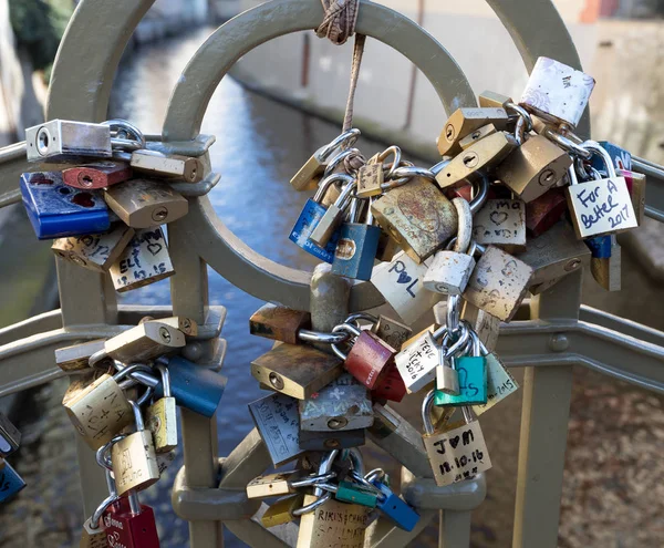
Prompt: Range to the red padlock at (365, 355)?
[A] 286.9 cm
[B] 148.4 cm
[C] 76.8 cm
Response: [C] 76.8 cm

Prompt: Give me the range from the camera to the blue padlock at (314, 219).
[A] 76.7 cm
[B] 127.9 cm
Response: [A] 76.7 cm

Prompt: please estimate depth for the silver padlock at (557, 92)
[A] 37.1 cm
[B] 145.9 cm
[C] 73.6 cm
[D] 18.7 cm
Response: [C] 73.6 cm

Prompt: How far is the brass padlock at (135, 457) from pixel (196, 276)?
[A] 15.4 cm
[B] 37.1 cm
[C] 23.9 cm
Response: [A] 15.4 cm

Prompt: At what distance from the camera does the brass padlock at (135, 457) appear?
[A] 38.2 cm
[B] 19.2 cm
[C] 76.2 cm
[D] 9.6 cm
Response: [C] 76.2 cm

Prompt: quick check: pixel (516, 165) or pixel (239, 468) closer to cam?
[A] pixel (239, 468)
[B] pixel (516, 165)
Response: [B] pixel (516, 165)

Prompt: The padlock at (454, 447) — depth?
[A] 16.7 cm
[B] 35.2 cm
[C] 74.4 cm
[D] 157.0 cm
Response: [C] 74.4 cm

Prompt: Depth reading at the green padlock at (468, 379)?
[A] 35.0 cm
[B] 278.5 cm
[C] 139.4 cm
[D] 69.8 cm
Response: [D] 69.8 cm

